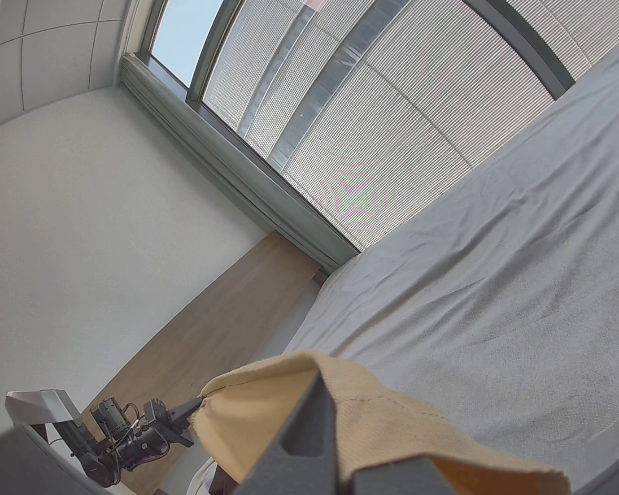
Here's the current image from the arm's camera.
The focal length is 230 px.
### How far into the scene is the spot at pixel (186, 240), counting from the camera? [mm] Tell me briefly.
Looking through the camera, the spot at pixel (186, 240) is about 1263mm away.

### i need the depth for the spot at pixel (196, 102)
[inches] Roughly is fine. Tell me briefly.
The depth of the spot at pixel (196, 102) is 59in.

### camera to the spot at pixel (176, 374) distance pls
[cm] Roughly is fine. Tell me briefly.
Measured from the camera, the spot at pixel (176, 374) is 84cm away.

